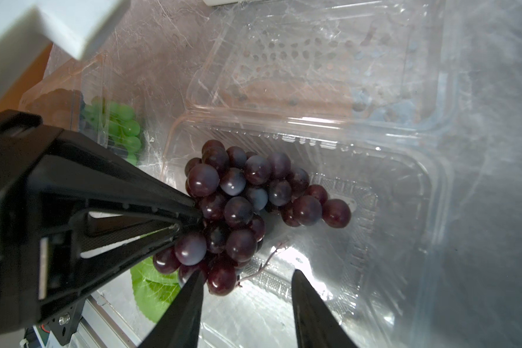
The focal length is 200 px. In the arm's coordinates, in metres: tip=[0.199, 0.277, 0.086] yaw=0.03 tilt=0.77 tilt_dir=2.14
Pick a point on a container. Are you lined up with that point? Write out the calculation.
Container: pixel (84, 100)
Where the gripper would land if lowered vertically: (289, 250)
Offset right in the picture ≈ -0.194 m
Offset up in the picture ≈ 0.133 m
Picture right, in the arm's axes = (cos(yaw), sin(yaw)) = (cos(0.03), sin(0.03)) = (1.000, 0.030)
Picture up, in the arm's axes = (-sin(yaw), cos(yaw)) = (-0.030, 1.000)
Move = offset right × picture right + offset up × picture up = -0.194 × (1.000, 0.030) + 0.133 × (-0.030, 1.000) = (-0.198, 0.127) m
Target = tip + move = (0.199, 0.277) + (-0.198, 0.127) = (0.001, 0.404) m
Distance to move = √((-0.198)² + 0.127²) = 0.235 m
Lined up (within 0.02 m)? 0.235 ≥ 0.02, so no
